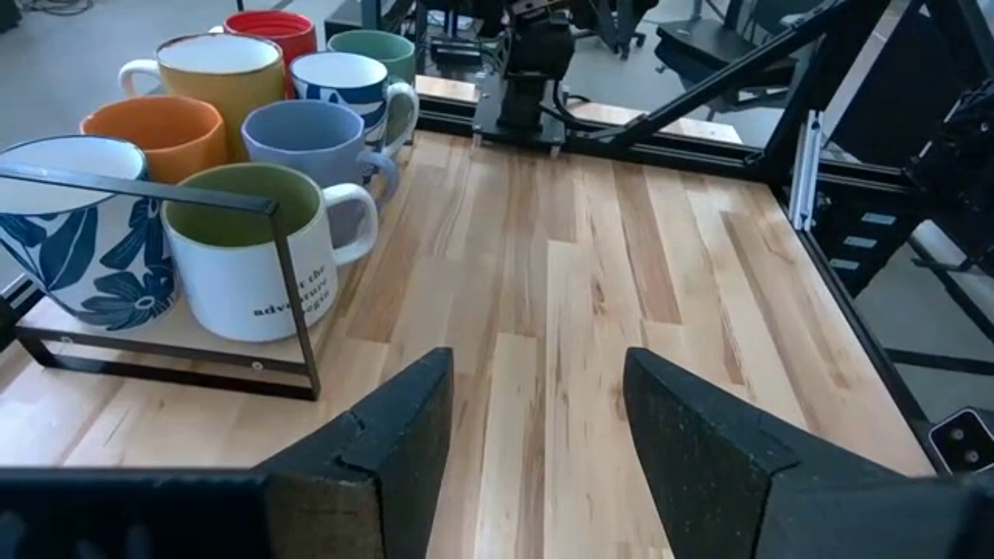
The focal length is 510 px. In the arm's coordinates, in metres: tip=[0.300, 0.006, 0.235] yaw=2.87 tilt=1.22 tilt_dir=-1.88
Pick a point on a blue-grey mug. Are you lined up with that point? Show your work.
Blue-grey mug: pixel (302, 134)
Where the gripper would land if lowered straight down: below the picture
Gap right in the picture ≈ -0.164 m
Gap up in the picture ≈ 0.320 m
Picture right, in the arm's axes = (cos(yaw), sin(yaw)) = (cos(2.87), sin(2.87)) = (-0.963, 0.268)
Picture up, in the arm's axes = (-sin(yaw), cos(yaw)) = (-0.268, -0.963)
Move = gap right · picture right + gap up · picture up = -0.164 · (-0.963, 0.268) + 0.320 · (-0.268, -0.963) = (0.072, -0.352) m
New position = tip + move = (0.300, 0.006) + (0.072, -0.352) = (0.372, -0.346) m
Length of the move = √(0.072² + (-0.352)²) = 0.359 m
Lined up (within 0.02 m)? 0.359 ≥ 0.02, so no
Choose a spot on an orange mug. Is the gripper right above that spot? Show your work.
Orange mug: pixel (171, 124)
Where the gripper would land if lowered straight down: below the picture
Gap right in the picture ≈ -0.257 m
Gap up in the picture ≈ 0.301 m
Picture right, in the arm's axes = (cos(yaw), sin(yaw)) = (cos(2.87), sin(2.87)) = (-0.963, 0.268)
Picture up, in the arm's axes = (-sin(yaw), cos(yaw)) = (-0.268, -0.963)
Move = gap right · picture right + gap up · picture up = -0.257 · (-0.963, 0.268) + 0.301 · (-0.268, -0.963) = (0.167, -0.359) m
New position = tip + move = (0.300, 0.006) + (0.167, -0.359) = (0.467, -0.353) m
Length of the move = √(0.167² + (-0.359)²) = 0.396 m
Lined up (within 0.02 m)? 0.396 ≥ 0.02, so no
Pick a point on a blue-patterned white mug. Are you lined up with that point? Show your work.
Blue-patterned white mug: pixel (344, 78)
Where the gripper would land if lowered straight down: below the picture
Gap right in the picture ≈ -0.139 m
Gap up in the picture ≈ 0.368 m
Picture right, in the arm's axes = (cos(yaw), sin(yaw)) = (cos(2.87), sin(2.87)) = (-0.963, 0.268)
Picture up, in the arm's axes = (-sin(yaw), cos(yaw)) = (-0.268, -0.963)
Move = gap right · picture right + gap up · picture up = -0.139 · (-0.963, 0.268) + 0.368 · (-0.268, -0.963) = (0.035, -0.392) m
New position = tip + move = (0.300, 0.006) + (0.035, -0.392) = (0.335, -0.386) m
Length of the move = √(0.035² + (-0.392)²) = 0.394 m
Lined up (within 0.02 m)? 0.394 ≥ 0.02, so no
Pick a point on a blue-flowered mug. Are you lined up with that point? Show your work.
Blue-flowered mug: pixel (81, 235)
Where the gripper would land if lowered straight down: below the picture
Gap right in the picture ≈ -0.236 m
Gap up in the picture ≈ 0.157 m
Picture right, in the arm's axes = (cos(yaw), sin(yaw)) = (cos(2.87), sin(2.87)) = (-0.963, 0.268)
Picture up, in the arm's axes = (-sin(yaw), cos(yaw)) = (-0.268, -0.963)
Move = gap right · picture right + gap up · picture up = -0.236 · (-0.963, 0.268) + 0.157 · (-0.268, -0.963) = (0.185, -0.214) m
New position = tip + move = (0.300, 0.006) + (0.185, -0.214) = (0.485, -0.208) m
Length of the move = √(0.185² + (-0.214)²) = 0.283 m
Lined up (within 0.02 m)? 0.283 ≥ 0.02, so no
